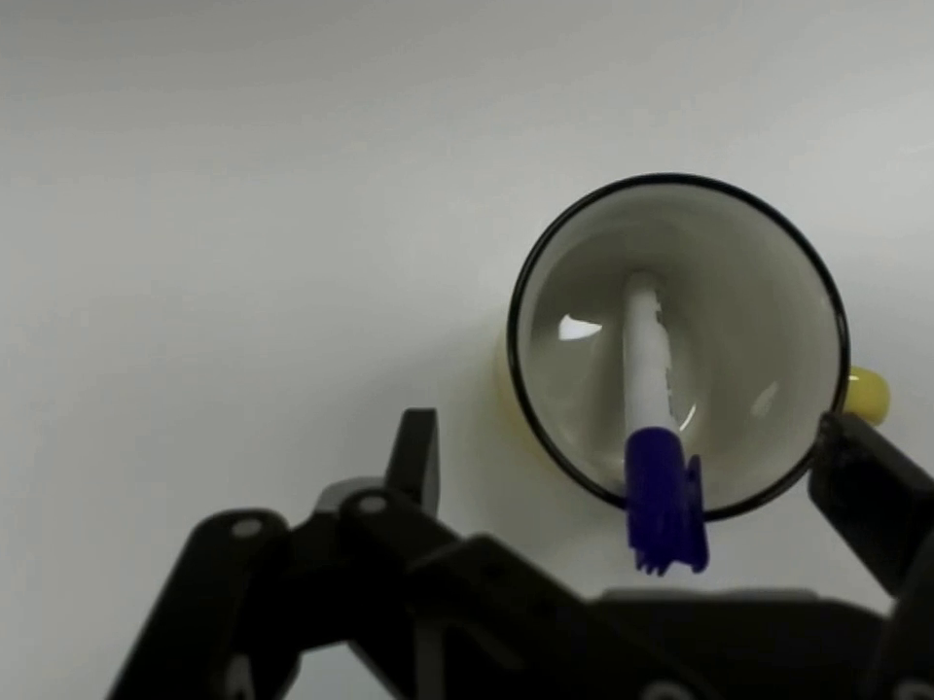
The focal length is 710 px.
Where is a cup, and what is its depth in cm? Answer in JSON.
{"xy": [676, 227], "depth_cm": 22.4}
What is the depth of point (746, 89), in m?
0.301
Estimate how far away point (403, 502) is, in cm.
11.7
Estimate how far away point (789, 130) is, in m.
0.301
